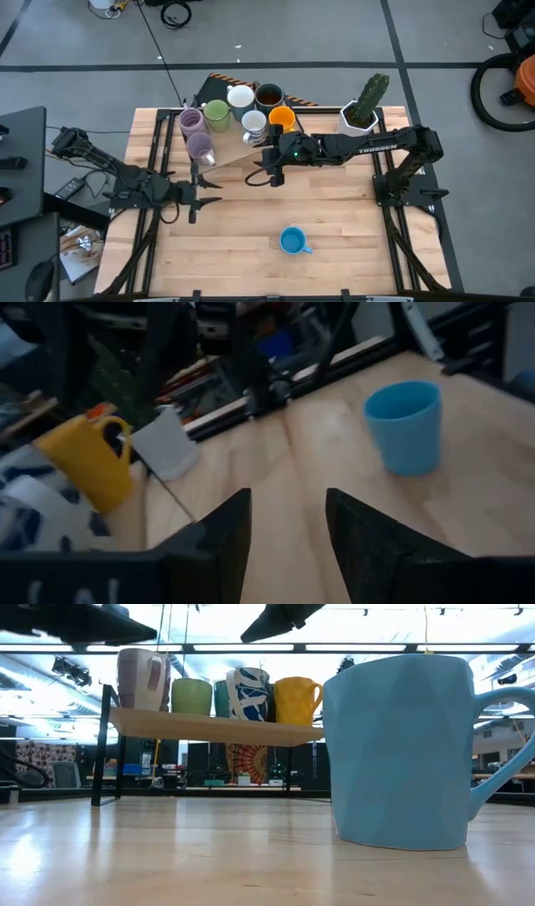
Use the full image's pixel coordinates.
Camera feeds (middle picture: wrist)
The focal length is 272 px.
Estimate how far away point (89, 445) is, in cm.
29.5
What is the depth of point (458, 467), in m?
0.335
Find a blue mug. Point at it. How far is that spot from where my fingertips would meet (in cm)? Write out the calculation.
Where the fingertips would meet: at (294, 503), depth ≈ 11.0 cm
Blue mug: at (403, 426), depth ≈ 30.4 cm
Forward = object depth − fingertip depth = 30.4 − 11.0 = 19.4 cm
Right of the fingertips ≈ 14.2 cm
Down from the fingertips ≈ -5.2 cm
Straight-line distance = √(forward² + right² + down²) = √(19.4² + 14.2² + (-5.2)²) = 24.6 cm
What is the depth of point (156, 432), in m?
0.581
